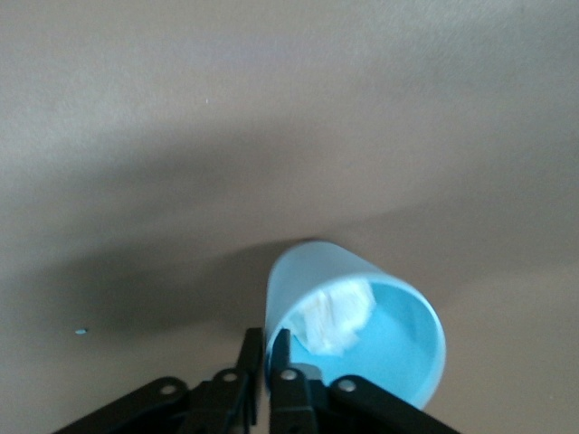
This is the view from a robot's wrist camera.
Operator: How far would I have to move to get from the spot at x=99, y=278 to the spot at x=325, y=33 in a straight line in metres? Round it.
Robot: 0.21
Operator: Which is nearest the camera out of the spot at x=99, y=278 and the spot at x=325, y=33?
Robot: spot at x=325, y=33
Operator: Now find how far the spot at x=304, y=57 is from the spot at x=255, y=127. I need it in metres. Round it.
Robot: 0.05
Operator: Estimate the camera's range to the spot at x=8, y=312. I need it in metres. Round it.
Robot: 0.24
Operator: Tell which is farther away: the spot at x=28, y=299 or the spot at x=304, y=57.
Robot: spot at x=28, y=299
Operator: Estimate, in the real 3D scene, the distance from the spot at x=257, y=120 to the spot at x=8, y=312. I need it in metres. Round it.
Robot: 0.22
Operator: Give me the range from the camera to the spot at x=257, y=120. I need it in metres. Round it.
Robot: 0.20
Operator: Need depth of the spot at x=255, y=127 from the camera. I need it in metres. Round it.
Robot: 0.20
